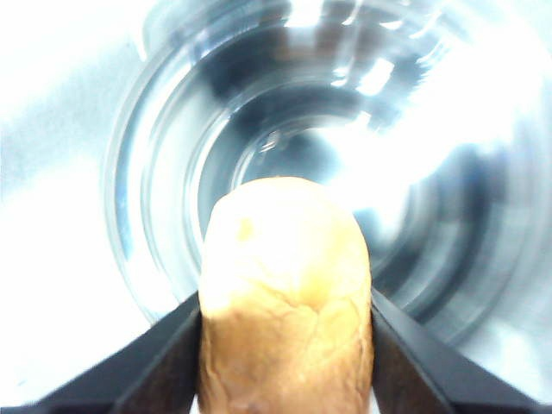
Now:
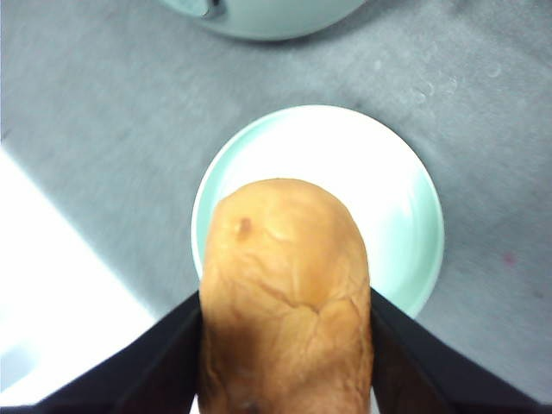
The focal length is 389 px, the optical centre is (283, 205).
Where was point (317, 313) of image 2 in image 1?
moved
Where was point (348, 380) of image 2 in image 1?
moved
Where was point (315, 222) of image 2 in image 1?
moved
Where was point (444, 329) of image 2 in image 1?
out of view
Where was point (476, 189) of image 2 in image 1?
out of view
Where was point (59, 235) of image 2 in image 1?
out of view
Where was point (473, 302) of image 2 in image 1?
out of view
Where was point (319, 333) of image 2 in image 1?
moved
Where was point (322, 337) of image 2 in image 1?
moved
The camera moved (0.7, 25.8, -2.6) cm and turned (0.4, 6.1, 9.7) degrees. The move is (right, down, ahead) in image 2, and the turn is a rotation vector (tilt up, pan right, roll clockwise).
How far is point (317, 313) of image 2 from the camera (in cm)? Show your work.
Match in image 1: it moved, so can't triangulate
Estimated depth ≈ 9.5 cm
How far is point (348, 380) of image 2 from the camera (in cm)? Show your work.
Match in image 1: it moved, so can't triangulate
Estimated depth ≈ 9.6 cm
